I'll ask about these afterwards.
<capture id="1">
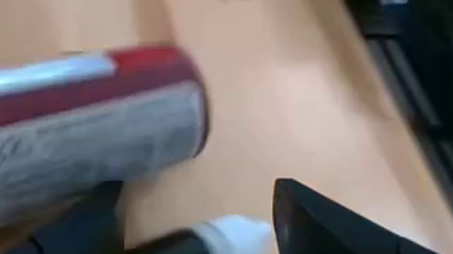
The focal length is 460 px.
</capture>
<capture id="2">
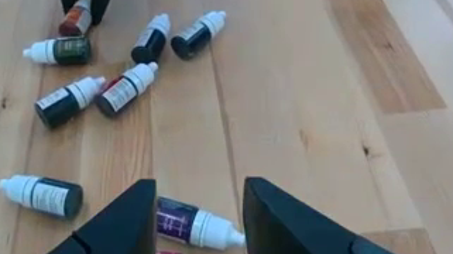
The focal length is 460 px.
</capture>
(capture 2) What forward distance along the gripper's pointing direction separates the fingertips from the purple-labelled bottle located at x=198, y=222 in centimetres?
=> Around 9.6 cm.
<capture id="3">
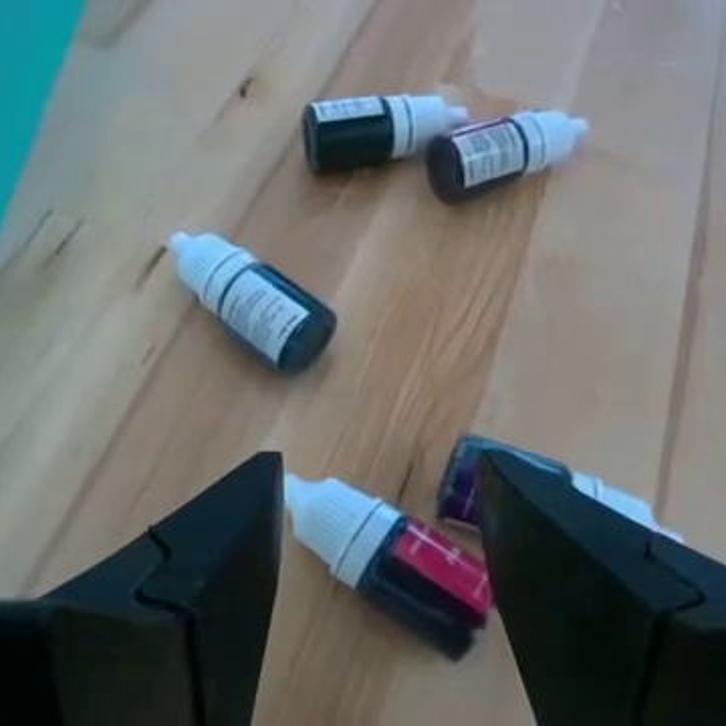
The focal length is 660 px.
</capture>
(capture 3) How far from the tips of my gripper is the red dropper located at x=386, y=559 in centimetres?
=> Around 2.1 cm.
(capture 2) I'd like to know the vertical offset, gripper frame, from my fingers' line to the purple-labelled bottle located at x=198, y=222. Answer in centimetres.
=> Down: 6.7 cm.
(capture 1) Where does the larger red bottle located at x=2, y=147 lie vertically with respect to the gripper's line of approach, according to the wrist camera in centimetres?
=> Up: 1.9 cm.
